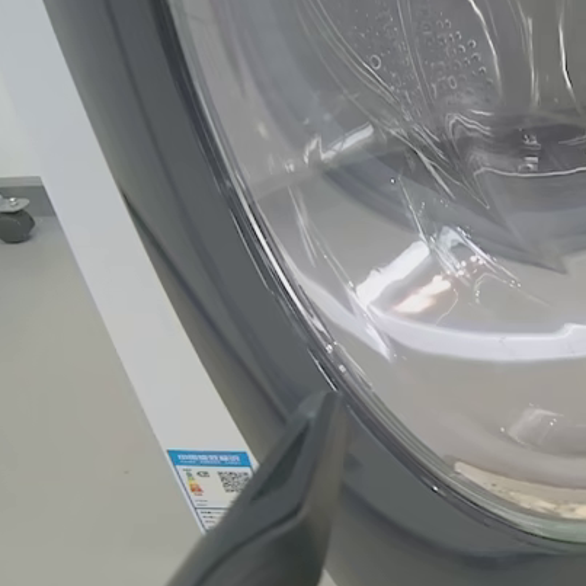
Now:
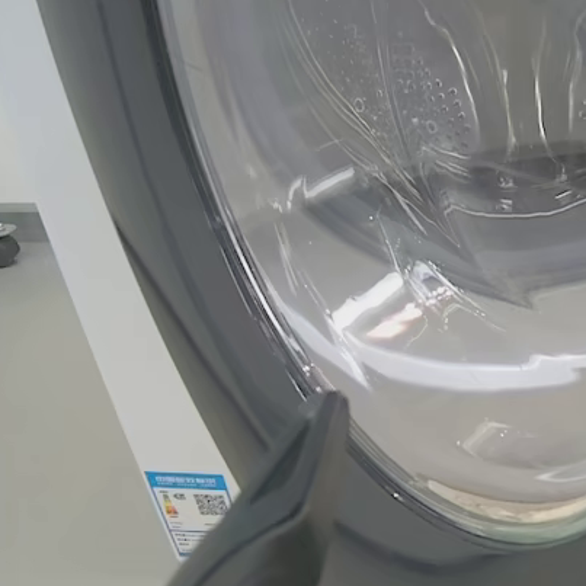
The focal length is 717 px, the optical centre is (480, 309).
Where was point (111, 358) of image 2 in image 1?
[125, 335]
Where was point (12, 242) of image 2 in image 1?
[26, 216]
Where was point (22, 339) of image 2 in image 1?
[40, 316]
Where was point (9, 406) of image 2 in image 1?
[29, 384]
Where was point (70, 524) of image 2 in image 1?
[94, 502]
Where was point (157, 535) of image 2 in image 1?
[182, 514]
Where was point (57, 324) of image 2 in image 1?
[74, 300]
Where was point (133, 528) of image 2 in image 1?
[157, 506]
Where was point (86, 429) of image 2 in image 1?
[107, 406]
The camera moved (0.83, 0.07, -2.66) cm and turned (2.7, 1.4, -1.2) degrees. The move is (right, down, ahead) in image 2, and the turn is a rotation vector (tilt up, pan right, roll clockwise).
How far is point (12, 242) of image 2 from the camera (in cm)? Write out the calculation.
Same point in image 1: (26, 216)
Lens distortion: too large to triangulate
Depth ≈ 118.0 cm
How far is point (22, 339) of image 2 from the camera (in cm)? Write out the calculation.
Same point in image 1: (40, 316)
Lens distortion: small
With the camera's turn undone = (40, 316) rotated by (-2.7, -1.4, 1.2) degrees = (15, 341)
Shift in x = 15 − 22 = -7 px, too small to triangulate
Depth ≈ 98.0 cm
